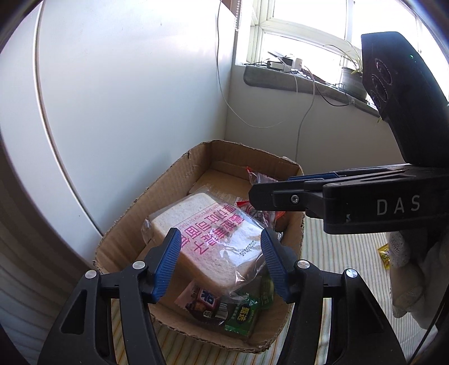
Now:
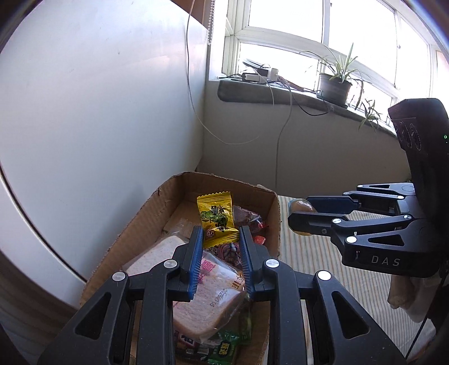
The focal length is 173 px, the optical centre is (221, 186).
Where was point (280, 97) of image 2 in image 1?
[303, 86]
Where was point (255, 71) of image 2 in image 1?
[280, 59]
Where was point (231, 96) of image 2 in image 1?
[256, 81]
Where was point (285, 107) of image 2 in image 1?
[308, 96]
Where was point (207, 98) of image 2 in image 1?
[233, 81]
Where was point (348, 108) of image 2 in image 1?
[368, 103]
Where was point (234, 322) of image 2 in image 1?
[255, 286]
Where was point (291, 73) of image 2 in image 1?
[315, 65]
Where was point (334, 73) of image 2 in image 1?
[356, 68]
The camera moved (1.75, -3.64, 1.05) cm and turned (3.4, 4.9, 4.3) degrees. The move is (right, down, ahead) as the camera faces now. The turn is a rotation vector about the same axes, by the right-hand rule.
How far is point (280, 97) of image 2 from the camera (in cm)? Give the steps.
Match in image 1: (303, 86)
Lens distortion: too large to triangulate
Depth ≈ 51.9 cm
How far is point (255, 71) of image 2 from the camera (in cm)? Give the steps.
Match in image 1: (280, 59)
Lens distortion: too large to triangulate
Depth ≈ 56.8 cm
